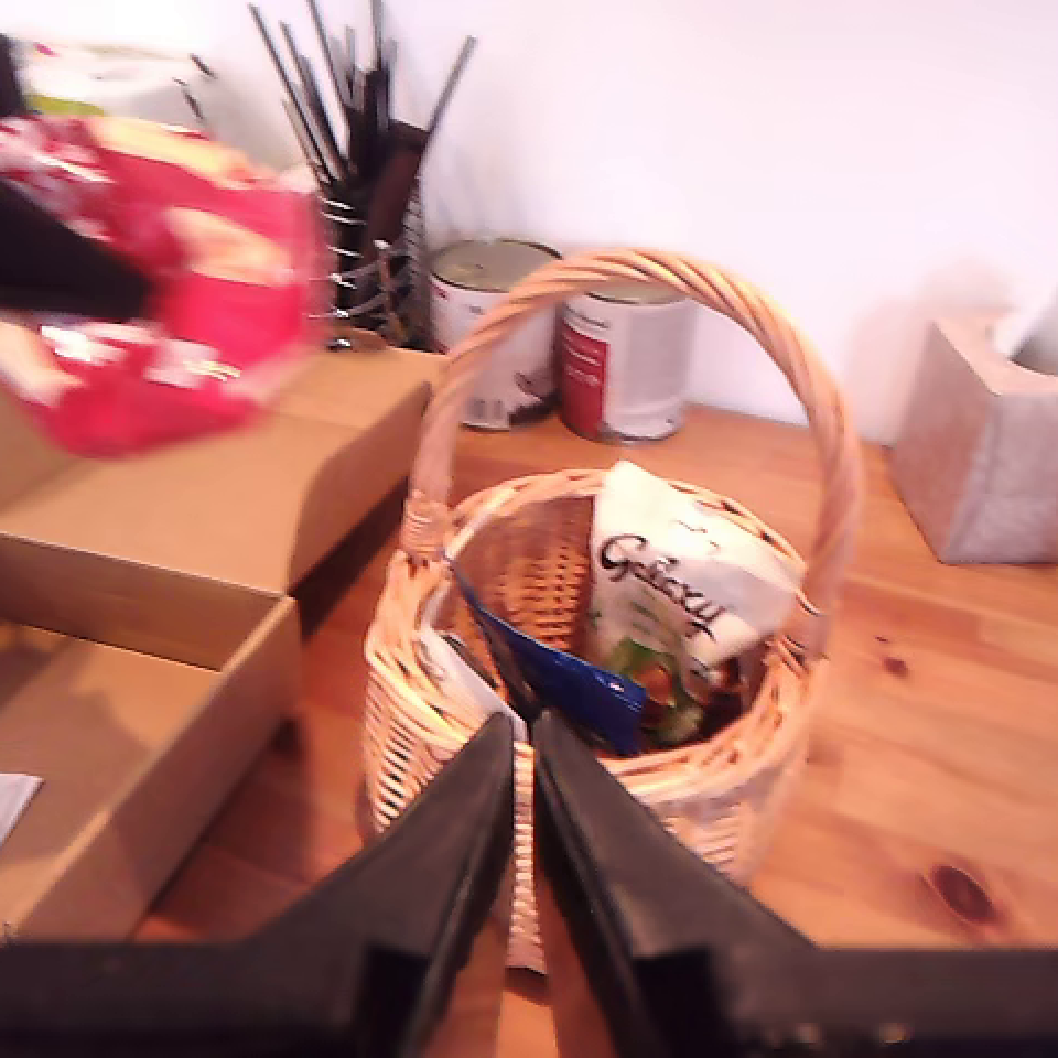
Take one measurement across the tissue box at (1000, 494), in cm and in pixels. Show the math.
Actual size ≈ 12.8 cm
Edge pixels: (978, 560), (1041, 375)
Size in the image = √((1041 − 978)² + (560 − 375)²) = 195 px
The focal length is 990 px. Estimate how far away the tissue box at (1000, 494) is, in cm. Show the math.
Distance from the camera = focal length × actual size ÷ size in the image = 990 × 12.8 ÷ 195 = 65.0 cm
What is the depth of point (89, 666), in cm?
55.2
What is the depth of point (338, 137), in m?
0.789
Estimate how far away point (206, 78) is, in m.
0.831
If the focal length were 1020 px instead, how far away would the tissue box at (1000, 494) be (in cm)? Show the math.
Distance from the camera = focal length × actual size ÷ size in the image = 1020 × 12.8 ÷ 195 = 67.0 cm
